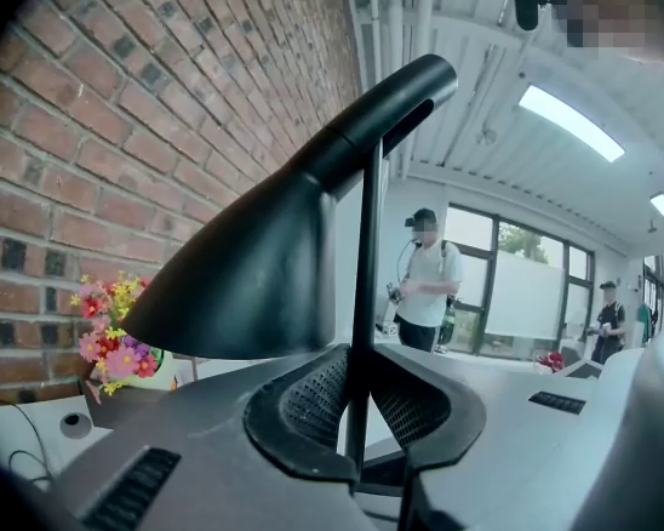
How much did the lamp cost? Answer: I can't tell the lamp's price from the photo.
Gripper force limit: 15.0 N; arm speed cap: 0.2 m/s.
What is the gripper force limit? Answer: The gripper force limit is 15.0 N.
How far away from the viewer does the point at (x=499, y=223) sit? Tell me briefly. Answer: It's about 2.0 m away.
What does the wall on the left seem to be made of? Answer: It seems to be made of bricks.
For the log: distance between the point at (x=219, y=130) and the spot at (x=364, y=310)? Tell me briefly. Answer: Just about 0.5 m.
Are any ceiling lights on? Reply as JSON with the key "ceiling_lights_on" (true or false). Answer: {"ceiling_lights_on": true}
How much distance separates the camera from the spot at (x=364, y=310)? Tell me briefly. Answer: Looks like 0.1 m.
